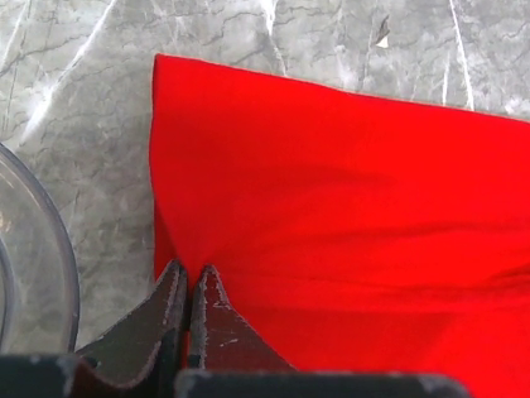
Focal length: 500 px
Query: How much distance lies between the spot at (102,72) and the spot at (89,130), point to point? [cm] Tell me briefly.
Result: I get 2.3 centimeters.
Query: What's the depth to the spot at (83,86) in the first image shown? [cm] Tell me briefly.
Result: Around 18.6 centimeters.
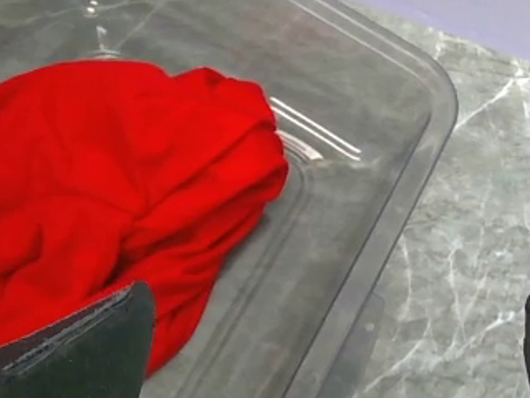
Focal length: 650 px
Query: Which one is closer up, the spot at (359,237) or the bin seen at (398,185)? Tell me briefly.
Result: Looks like the bin seen at (398,185).
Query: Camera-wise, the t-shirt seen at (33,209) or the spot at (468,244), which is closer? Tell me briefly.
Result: That would be the t-shirt seen at (33,209).
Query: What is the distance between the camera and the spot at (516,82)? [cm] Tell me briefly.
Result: I'd estimate 53.4 centimeters.
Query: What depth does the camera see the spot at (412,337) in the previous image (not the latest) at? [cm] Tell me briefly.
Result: Estimated at 24.8 centimeters.
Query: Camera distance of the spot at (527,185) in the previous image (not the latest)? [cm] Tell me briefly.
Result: The depth is 26.7 centimeters.
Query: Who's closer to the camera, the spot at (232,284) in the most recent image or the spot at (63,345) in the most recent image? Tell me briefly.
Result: The spot at (63,345) in the most recent image is in front.
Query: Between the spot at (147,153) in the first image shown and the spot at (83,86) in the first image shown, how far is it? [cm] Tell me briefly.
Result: Straight line: 3.5 centimeters.
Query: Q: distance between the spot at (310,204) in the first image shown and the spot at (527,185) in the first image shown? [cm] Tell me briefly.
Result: ~12.4 centimeters
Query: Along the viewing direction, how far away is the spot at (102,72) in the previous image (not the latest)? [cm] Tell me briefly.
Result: Looks like 18.8 centimeters.
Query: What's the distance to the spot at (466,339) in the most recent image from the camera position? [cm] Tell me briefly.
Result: I'd say 42.4 centimeters.
